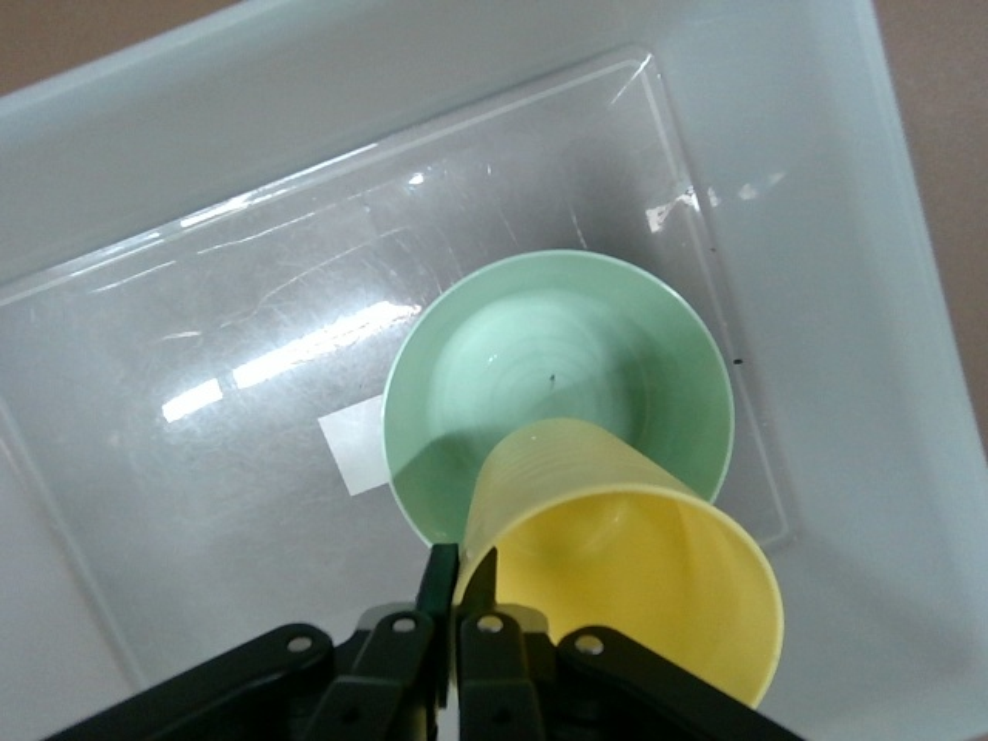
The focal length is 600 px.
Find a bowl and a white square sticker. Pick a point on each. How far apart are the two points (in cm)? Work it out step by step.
Bowl: pixel (556, 371), depth ~ 24.7 cm
White square sticker: pixel (352, 450), depth ~ 24.8 cm
Offset across the image ~ 9.0 cm
Depth offset = 24.8 - 24.7 = 0.1 cm
Straight-line distance = sqrt(offset across the image**2 + depth offset**2) = sqrt(9.0**2 + 0.1**2) = 9.0 cm
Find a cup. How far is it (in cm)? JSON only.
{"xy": [649, 573], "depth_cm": 18.8}
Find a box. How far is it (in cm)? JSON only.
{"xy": [803, 153], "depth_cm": 17.1}
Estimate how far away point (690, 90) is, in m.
0.223
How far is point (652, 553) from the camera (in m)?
0.191
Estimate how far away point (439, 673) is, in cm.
12.5
